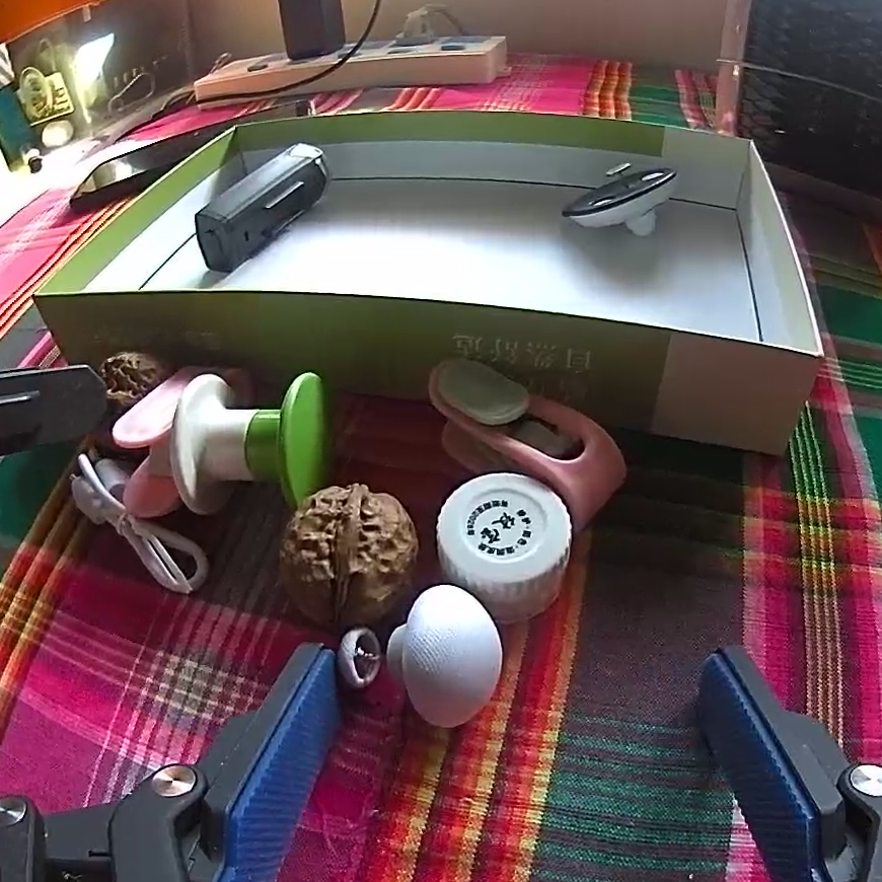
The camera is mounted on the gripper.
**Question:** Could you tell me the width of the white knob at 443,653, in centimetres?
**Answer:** about 2.0 centimetres

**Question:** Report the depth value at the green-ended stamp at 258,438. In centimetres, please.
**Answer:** about 12.9 centimetres

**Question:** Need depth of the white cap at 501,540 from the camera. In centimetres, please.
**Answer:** about 12.0 centimetres

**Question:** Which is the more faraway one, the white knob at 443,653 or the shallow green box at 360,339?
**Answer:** the shallow green box

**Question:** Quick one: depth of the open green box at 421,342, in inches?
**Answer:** about 5.8 inches

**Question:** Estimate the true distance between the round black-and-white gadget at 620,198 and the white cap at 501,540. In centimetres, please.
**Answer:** about 14.5 centimetres

